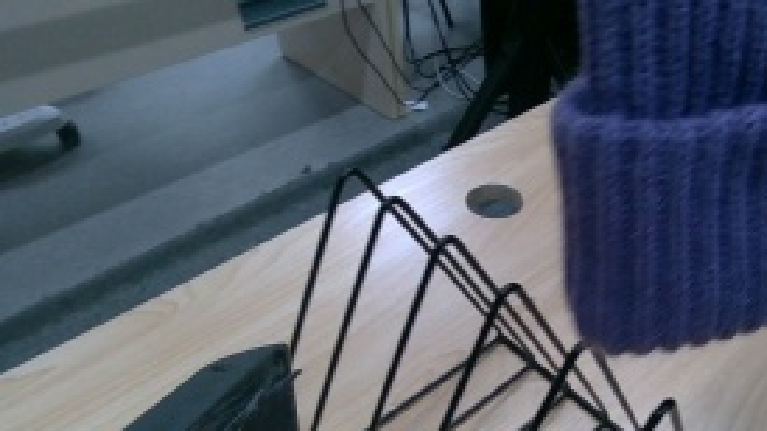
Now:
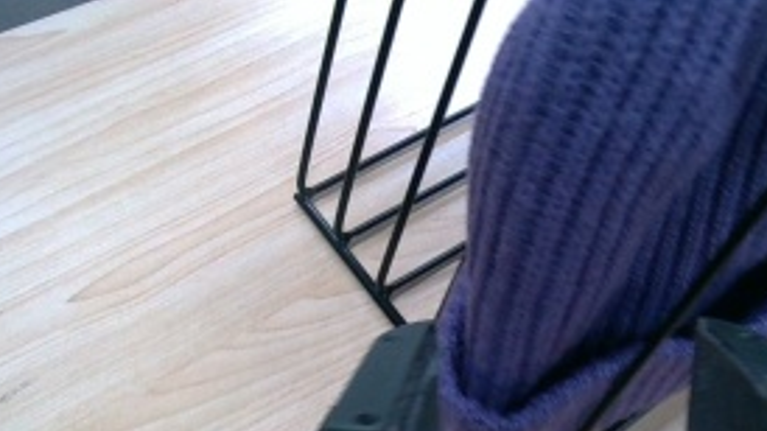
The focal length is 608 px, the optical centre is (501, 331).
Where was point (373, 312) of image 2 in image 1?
out of view
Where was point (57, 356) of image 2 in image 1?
out of view
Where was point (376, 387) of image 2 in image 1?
on the gripper
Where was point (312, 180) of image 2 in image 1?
out of view
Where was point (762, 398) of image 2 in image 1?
on the gripper
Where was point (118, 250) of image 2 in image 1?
out of view
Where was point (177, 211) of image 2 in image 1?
out of view
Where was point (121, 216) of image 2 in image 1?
out of view
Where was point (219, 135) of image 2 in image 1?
out of view
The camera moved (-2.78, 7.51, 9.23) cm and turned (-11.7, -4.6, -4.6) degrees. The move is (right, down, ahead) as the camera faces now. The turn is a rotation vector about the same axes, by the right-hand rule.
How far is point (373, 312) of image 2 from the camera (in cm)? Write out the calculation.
Match in image 1: out of view, so can't triangulate
Depth by eye ≈ 22.9 cm
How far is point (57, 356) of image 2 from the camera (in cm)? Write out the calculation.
Match in image 1: out of view, so can't triangulate
Depth by eye ≈ 21.7 cm
